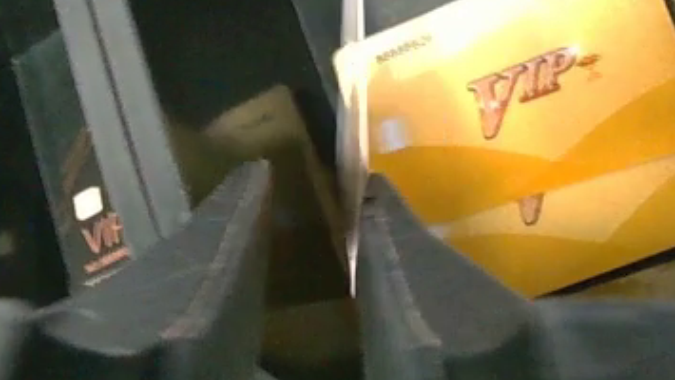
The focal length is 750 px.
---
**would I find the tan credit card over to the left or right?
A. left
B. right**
B. right

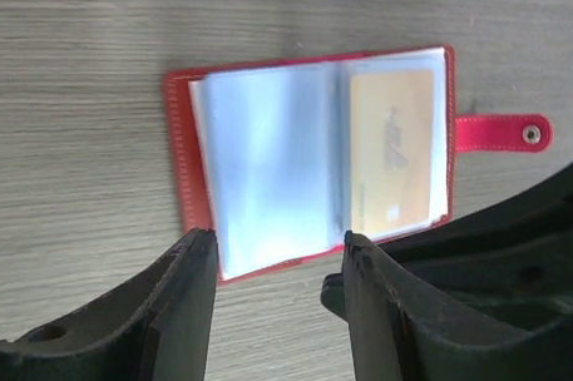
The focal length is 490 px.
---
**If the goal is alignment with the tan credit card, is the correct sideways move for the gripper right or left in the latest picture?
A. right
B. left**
A. right

